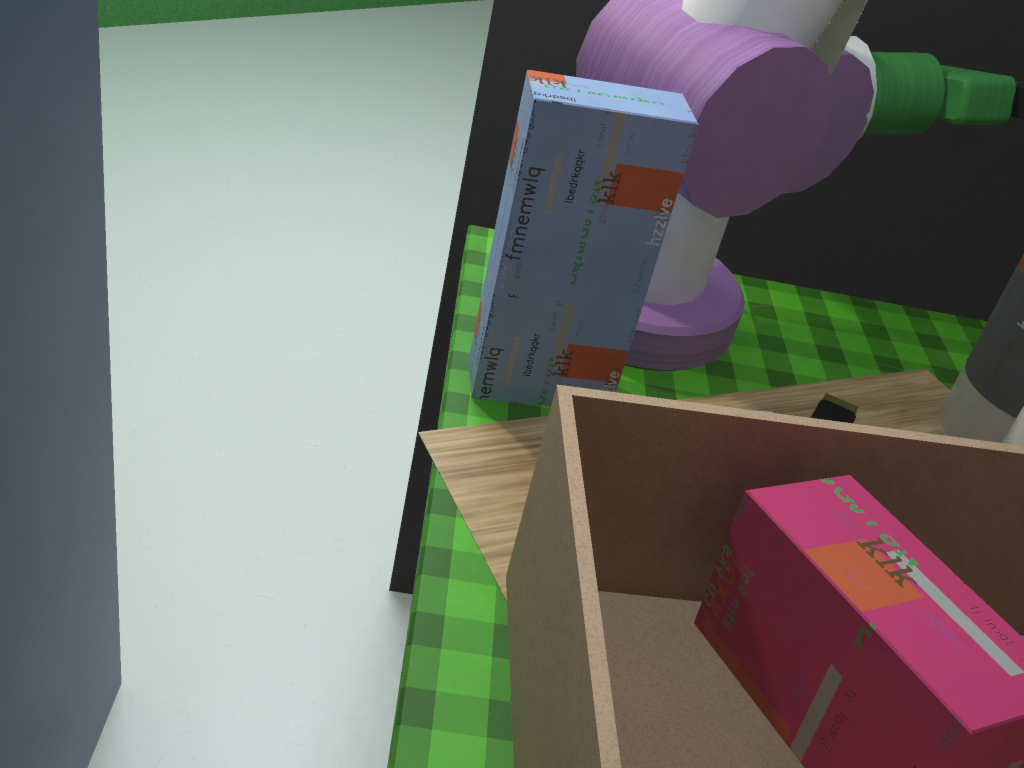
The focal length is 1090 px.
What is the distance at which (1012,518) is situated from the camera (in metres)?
0.519

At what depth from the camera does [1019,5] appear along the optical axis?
0.912 meters

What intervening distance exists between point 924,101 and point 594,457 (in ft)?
1.620

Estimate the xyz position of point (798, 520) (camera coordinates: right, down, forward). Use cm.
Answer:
(11.5, 5.5, 43.7)

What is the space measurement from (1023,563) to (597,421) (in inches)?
9.29

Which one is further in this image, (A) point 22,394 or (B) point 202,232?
(B) point 202,232

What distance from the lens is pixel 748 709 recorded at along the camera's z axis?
497 mm

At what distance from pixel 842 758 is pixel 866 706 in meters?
0.027

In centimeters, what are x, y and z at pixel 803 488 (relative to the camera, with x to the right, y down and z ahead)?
(12.2, 4.4, 45.7)

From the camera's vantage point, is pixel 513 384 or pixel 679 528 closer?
pixel 679 528

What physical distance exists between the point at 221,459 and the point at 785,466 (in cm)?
112.3

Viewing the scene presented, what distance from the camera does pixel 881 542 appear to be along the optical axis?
0.435 m

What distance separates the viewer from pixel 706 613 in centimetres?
47.9

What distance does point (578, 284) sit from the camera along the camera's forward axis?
60.6cm

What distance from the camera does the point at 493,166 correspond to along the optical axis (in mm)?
1015

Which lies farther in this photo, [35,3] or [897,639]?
[35,3]

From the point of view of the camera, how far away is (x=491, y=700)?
1.568ft

